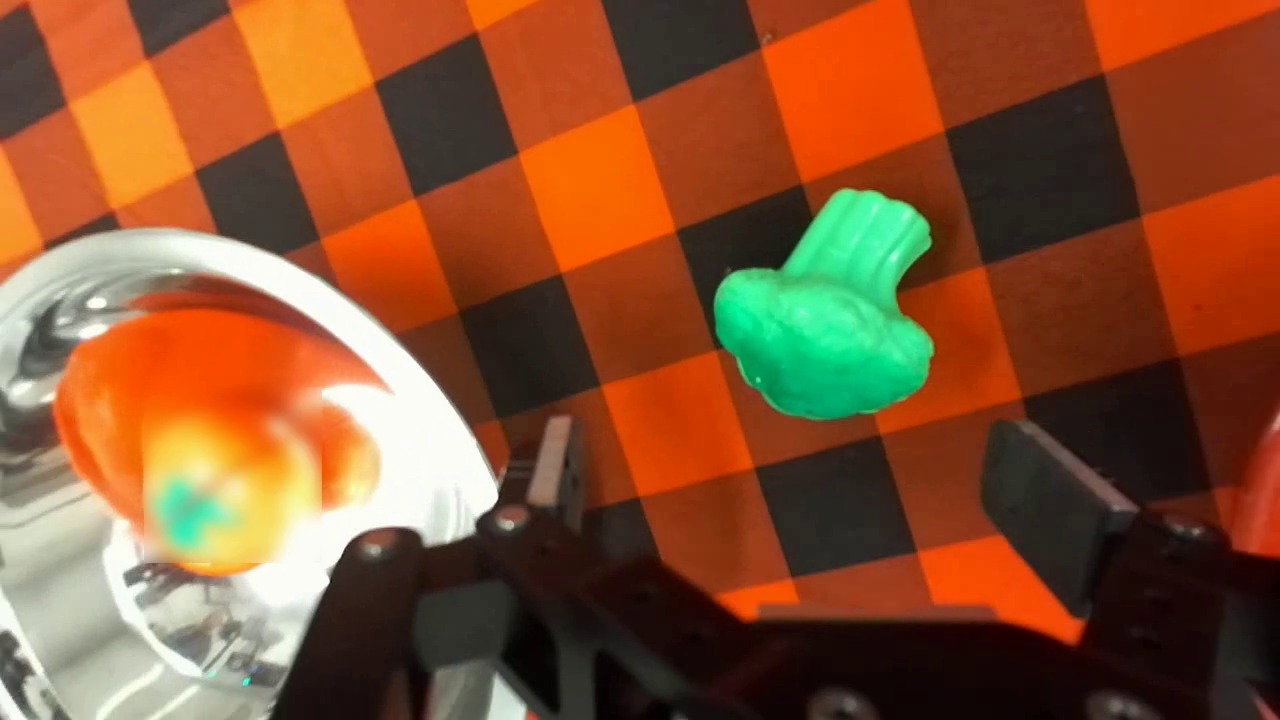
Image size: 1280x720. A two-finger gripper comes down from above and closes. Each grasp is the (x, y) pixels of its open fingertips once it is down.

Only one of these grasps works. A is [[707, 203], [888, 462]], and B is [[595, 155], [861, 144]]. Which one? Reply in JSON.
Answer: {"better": "A", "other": "misses"}

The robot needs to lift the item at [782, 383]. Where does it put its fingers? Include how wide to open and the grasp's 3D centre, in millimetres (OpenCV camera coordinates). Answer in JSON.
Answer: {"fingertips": [[688, 323], [957, 300]], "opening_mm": 73, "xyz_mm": [49, -14, 204]}

